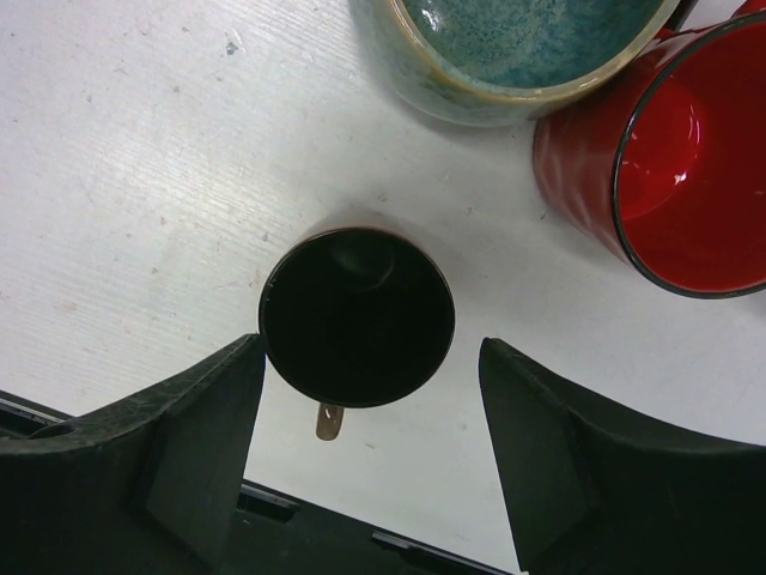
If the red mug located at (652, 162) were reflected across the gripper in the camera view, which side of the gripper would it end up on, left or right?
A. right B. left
B. left
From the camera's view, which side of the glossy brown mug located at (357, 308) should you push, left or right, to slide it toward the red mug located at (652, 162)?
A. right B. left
B. left
